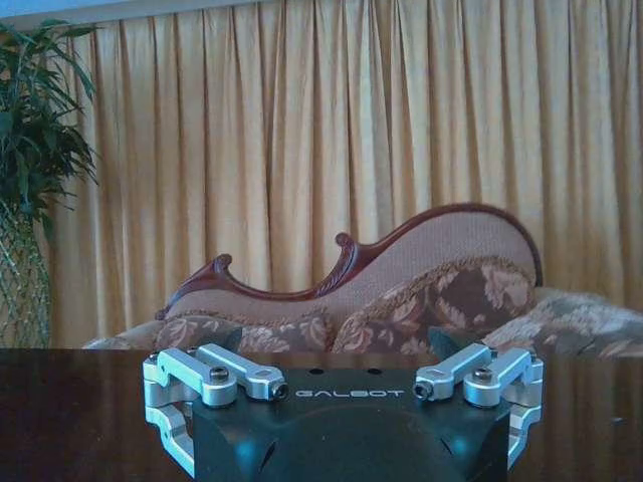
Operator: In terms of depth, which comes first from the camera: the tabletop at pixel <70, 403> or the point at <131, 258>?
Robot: The tabletop at pixel <70, 403> is closest.
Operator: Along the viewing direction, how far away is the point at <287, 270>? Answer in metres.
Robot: Depth: 2.33 metres.
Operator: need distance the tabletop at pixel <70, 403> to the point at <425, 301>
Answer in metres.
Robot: That's roughly 1.19 metres.
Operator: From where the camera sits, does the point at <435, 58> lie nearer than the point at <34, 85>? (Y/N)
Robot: N
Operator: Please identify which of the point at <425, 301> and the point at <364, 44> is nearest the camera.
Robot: The point at <425, 301> is the nearer one.
